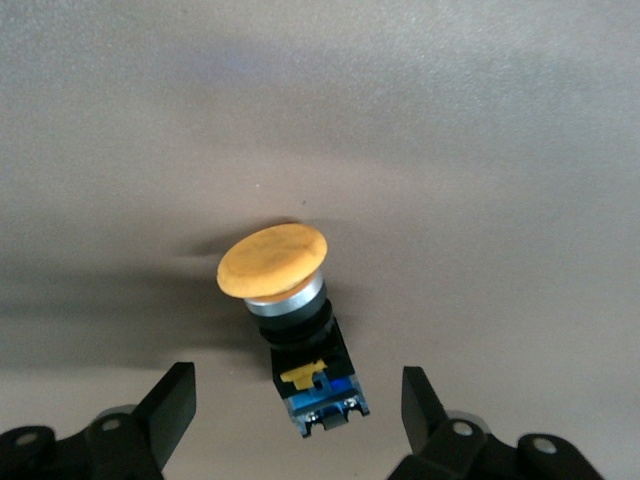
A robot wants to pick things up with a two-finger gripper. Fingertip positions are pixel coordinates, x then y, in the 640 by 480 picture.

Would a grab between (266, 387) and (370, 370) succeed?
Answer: Yes

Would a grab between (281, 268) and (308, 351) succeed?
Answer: No

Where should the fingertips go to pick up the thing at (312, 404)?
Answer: [[237, 337], [357, 294]]

